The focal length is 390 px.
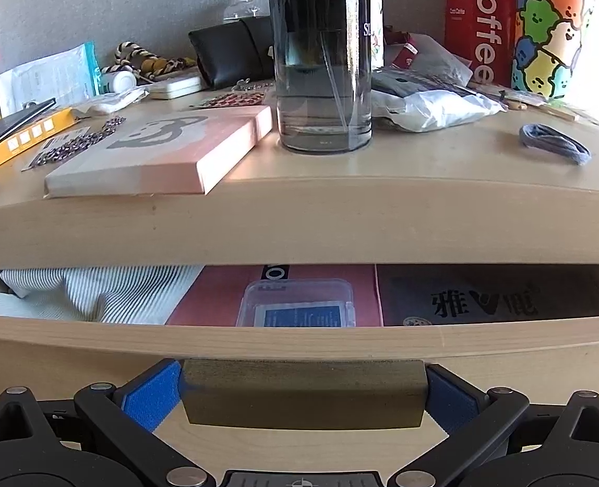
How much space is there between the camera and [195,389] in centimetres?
11.9

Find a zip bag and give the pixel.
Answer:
(480, 301)

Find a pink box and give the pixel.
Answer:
(219, 293)

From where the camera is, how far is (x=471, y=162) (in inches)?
7.10

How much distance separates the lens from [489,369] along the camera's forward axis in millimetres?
126

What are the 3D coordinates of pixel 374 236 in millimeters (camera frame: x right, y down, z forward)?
(35, -4, 180)

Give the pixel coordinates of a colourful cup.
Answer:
(553,32)

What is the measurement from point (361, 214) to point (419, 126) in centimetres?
6.5

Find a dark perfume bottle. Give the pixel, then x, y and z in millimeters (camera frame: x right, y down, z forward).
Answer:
[321, 74], at (10, -81, 173)

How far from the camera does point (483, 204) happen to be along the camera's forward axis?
0.168 m

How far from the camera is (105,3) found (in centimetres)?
44.5

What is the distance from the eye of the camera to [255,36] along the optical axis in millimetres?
405

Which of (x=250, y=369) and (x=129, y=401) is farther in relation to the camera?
(x=250, y=369)

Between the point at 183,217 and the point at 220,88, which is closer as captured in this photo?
the point at 183,217

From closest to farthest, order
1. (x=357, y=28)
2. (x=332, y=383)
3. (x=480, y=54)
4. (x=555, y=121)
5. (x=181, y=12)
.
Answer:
(x=332, y=383) → (x=357, y=28) → (x=555, y=121) → (x=480, y=54) → (x=181, y=12)

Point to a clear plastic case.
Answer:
(297,306)

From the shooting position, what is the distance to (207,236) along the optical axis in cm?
18.6

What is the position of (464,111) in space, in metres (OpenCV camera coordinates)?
(0.100, -0.083, 0.215)

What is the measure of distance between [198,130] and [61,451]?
0.161 m

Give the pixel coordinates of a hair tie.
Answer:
(555, 142)

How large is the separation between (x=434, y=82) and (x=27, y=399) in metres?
0.263

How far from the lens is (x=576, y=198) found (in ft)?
0.527

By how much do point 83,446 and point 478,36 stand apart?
0.468 metres
